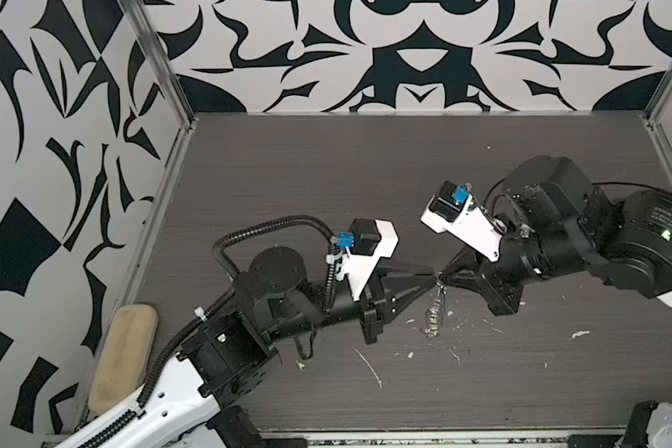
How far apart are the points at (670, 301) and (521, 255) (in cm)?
13.7
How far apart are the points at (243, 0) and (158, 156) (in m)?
0.428
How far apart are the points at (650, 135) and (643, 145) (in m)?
0.045
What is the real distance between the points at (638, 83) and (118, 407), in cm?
119.8
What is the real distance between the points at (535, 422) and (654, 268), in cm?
51.2
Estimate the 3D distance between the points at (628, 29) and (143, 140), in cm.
111.0
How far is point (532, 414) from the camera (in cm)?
80.3
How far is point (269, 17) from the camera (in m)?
1.074
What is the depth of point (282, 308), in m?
0.505
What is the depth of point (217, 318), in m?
0.536
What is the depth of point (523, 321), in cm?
90.9
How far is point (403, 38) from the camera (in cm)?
111.1
